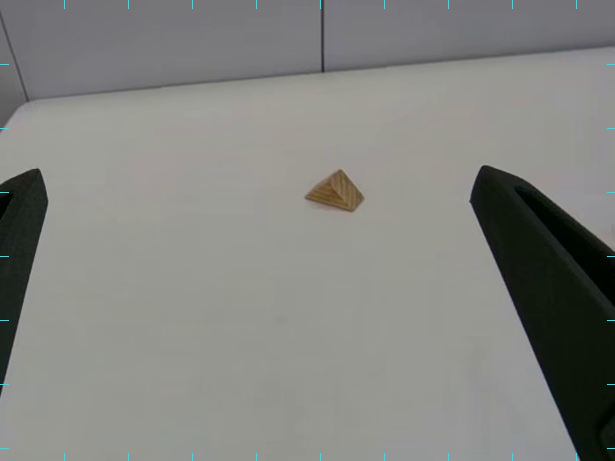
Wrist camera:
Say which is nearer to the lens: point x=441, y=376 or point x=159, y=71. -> point x=441, y=376
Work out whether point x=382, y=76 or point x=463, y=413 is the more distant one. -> point x=382, y=76
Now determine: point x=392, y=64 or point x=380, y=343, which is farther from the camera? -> point x=392, y=64
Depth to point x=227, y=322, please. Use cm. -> 39.8
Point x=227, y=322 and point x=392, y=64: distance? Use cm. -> 47.2
